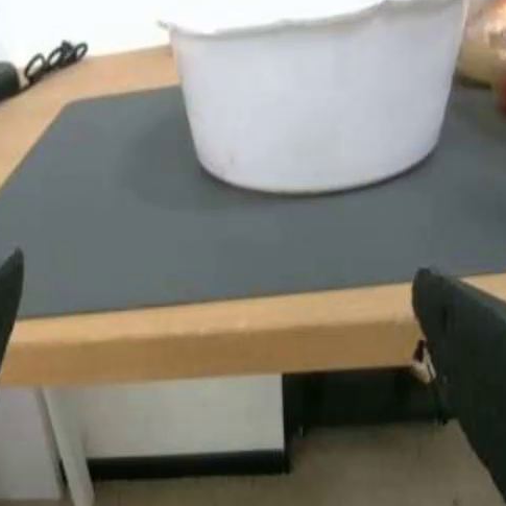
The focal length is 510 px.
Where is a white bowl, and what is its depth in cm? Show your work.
Position in the image: (318, 66)
Edge pixels: (185, 101), (456, 54)
Apparent size = √((456 - 185)² + (101 - 54)²) = 275 px
Real size ≈ 18.4 cm
Distance from the camera = focal length × real size / apparent size = 510 × 18.4 / 275 = 34.1 cm
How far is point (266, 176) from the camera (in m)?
0.36
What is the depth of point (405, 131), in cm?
34.4
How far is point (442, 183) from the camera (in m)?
0.35
